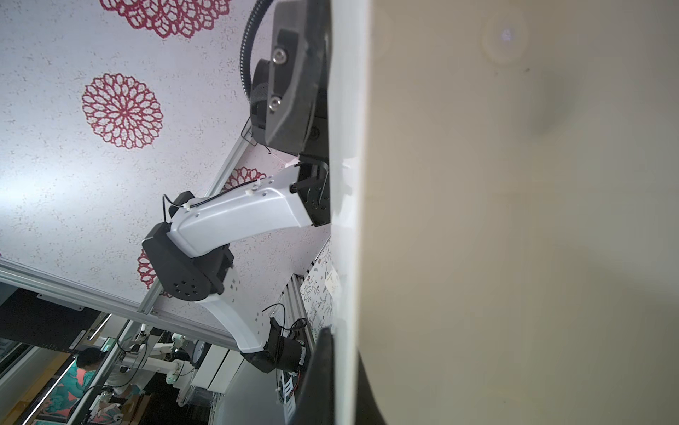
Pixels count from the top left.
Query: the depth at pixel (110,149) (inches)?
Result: Pixel (110,149) sits about 24.8 in away.
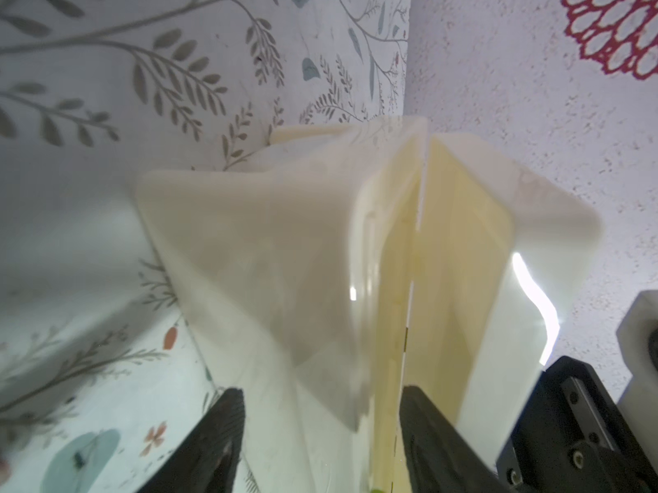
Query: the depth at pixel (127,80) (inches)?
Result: Pixel (127,80) sits about 3.3 in away.
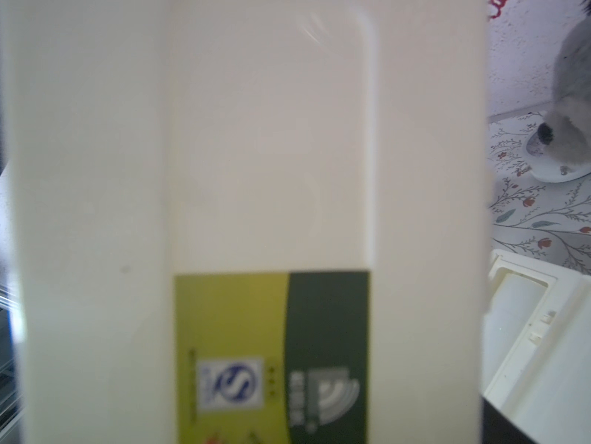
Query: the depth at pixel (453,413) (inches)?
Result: Pixel (453,413) sits about 2.2 in away.
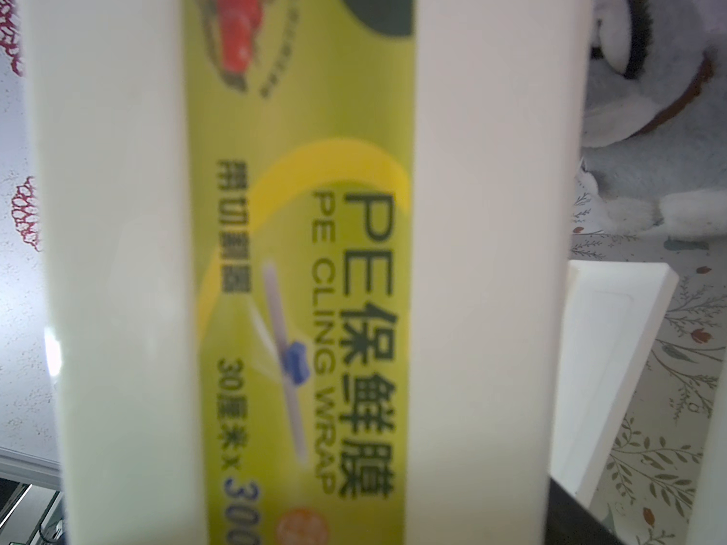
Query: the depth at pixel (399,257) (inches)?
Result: Pixel (399,257) sits about 2.1 in away.
